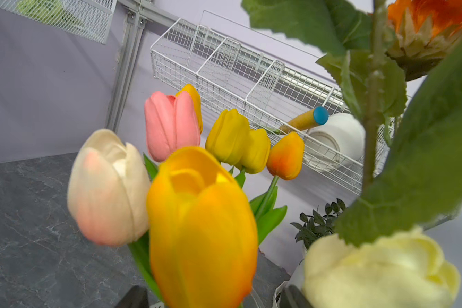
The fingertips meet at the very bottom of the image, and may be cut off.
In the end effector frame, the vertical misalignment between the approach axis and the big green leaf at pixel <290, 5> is 10 centimetres up.
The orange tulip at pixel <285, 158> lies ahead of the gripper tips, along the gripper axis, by 13 centimetres.
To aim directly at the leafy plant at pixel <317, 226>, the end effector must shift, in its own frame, down.
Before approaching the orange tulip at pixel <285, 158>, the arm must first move 6 centimetres to the right and 0 centimetres up.
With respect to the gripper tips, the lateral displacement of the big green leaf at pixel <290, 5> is 3 centimetres to the right.
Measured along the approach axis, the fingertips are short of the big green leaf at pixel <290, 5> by 3 centimetres.
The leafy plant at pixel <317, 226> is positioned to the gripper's right.
